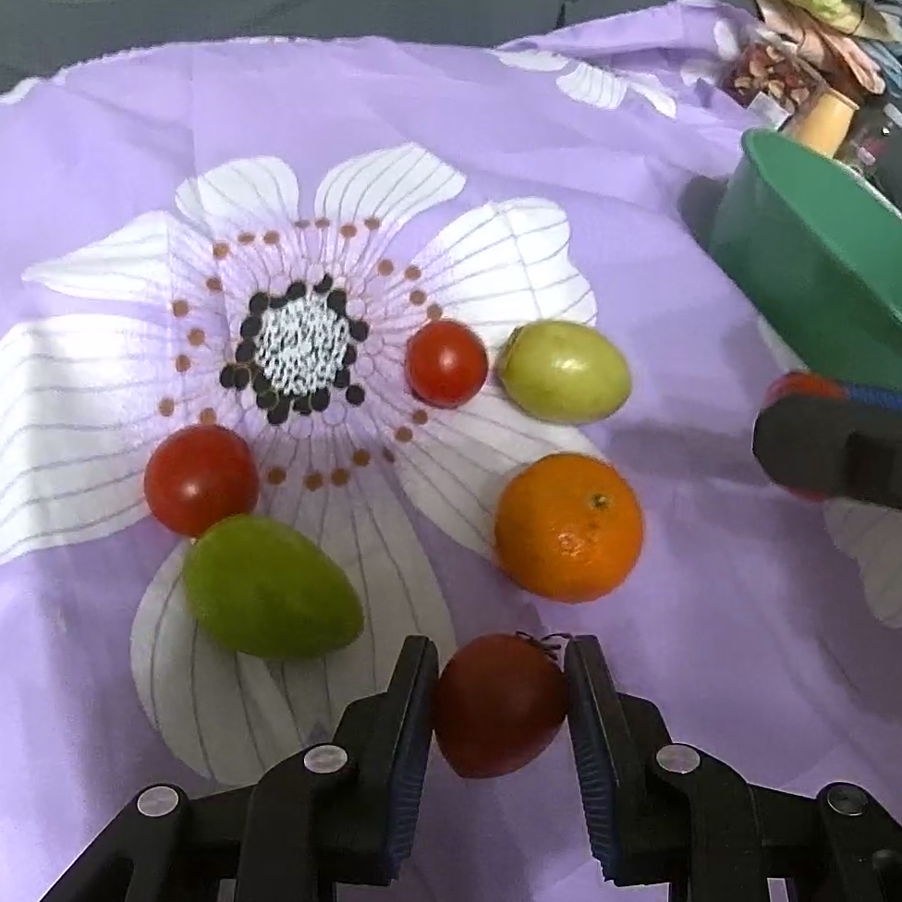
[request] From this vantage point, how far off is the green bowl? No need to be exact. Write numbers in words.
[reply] one hundred ninety-four millimetres
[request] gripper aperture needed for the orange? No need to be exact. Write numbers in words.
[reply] forty millimetres
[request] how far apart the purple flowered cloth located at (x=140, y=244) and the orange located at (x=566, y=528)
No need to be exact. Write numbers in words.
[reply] one hundred seventy-three millimetres
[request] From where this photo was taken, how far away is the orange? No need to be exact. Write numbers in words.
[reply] one hundred forty-five millimetres
